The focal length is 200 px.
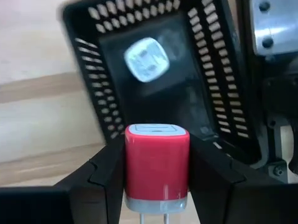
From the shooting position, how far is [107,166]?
6.9cm

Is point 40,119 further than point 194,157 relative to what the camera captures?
Yes

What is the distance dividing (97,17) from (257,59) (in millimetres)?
139

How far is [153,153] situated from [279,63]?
0.144 metres

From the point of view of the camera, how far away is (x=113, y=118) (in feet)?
0.567

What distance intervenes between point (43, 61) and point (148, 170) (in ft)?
0.522

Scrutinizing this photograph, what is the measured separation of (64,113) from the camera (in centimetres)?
19.3

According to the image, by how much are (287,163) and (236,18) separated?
15.0 cm

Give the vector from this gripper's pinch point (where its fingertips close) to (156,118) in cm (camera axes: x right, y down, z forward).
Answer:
(0.3, -1.2, 9.3)

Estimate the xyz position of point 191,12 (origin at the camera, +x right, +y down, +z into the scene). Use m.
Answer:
(0.036, -0.086, 0.176)

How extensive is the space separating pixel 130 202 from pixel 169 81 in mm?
134

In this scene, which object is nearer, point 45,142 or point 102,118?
point 102,118

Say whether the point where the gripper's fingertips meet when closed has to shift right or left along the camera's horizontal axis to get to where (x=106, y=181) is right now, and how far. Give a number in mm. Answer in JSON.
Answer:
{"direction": "left", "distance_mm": 18}

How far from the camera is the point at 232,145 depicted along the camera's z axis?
19.3 cm

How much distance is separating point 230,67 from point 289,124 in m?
0.088

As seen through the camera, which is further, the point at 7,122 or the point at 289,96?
the point at 7,122

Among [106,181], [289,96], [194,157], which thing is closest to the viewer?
[106,181]

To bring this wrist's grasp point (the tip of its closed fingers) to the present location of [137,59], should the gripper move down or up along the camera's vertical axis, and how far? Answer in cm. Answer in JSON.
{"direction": "up", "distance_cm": 6.0}

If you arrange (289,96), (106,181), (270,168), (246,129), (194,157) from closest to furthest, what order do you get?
1. (106,181)
2. (194,157)
3. (289,96)
4. (246,129)
5. (270,168)

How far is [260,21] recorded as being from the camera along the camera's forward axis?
0.574 ft

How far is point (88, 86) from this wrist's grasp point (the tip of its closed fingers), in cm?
7.1

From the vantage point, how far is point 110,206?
67 millimetres

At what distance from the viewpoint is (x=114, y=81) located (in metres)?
0.193

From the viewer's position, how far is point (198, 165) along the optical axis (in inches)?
3.22

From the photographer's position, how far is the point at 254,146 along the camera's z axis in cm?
17.0

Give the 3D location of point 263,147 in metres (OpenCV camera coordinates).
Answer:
(0.092, 0.029, 0.166)

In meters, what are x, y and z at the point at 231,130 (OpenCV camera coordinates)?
(0.076, 0.018, 0.191)
